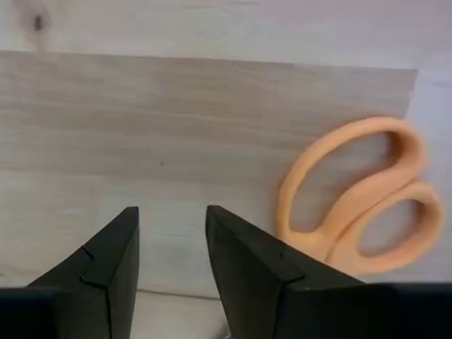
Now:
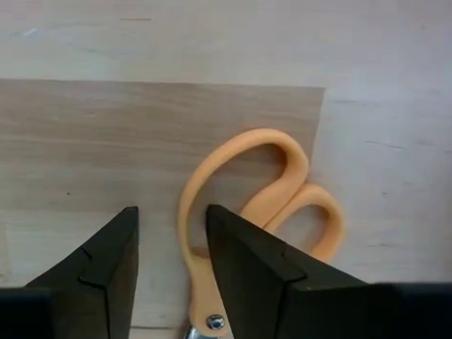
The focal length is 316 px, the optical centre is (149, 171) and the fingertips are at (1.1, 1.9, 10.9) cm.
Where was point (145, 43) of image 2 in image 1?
[250, 25]
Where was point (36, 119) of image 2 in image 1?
[140, 93]
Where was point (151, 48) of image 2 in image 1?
[255, 29]
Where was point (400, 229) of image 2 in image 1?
out of view
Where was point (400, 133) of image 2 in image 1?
out of view
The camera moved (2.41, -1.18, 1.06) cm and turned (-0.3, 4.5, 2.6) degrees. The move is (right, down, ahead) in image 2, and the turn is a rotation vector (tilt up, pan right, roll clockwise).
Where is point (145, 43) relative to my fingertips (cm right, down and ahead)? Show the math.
Match in image 1: (250, 25)
Lens distortion: small
Without the rotation = (250, 25) rotated by (0.3, -4.5, -2.6) degrees = (217, 22)
Parallax in x = 217 - 145 = 72 px
Pixels from centre = 217 - 149 = 68 px
Depth = (focal length * move right - pixels from centre * move ahead) / parallax = (316 * 2.41 - 68 * 1.06) / 72 = (761.56 - 72.08) / 72 = 689.48 / 72 = 9.6 cm
Right of the camera = (x - centre x) * depth / focal length = (145 - 149) * 9.6 / 316 = -0.1 cm
Down from the camera = (y - centre y) * depth / focal length = (43 - 171) * 9.6 / 316 = -3.9 cm
Offset = (right, down, depth) - fingertips = (-0.1, -3.9, 9.6) - (1.1, 1.9, 10.9) = (-1.2, -5.8, -1.3) cm
Between the fingers? no
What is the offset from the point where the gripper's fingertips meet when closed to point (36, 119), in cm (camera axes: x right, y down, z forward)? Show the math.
Match in image 1: (140, 93)
Lens distortion: small
Without the rotation = (140, 93) rotated by (0.3, -4.5, -2.6) degrees = (111, 92)
Parallax in x = 111 - 36 = 75 px
Pixels from centre = 111 - 149 = -38 px
Depth = (focal length * move right - pixels from centre * move ahead) / parallax = (316 * 2.41 - (-38) * 1.06) / 75 = (761.56 - (-40.28)) / 75 = 801.84 / 75 = 10.7 cm
Right of the camera = (x - centre x) * depth / focal length = (36 - 149) * 10.7 / 316 = -3.8 cm
Down from the camera = (y - centre y) * depth / focal length = (119 - 171) * 10.7 / 316 = -1.8 cm
Offset = (right, down, depth) - fingertips = (-3.8, -1.8, 10.7) - (1.1, 1.9, 10.9) = (-4.9, -3.7, -0.2) cm
Between the fingers? no
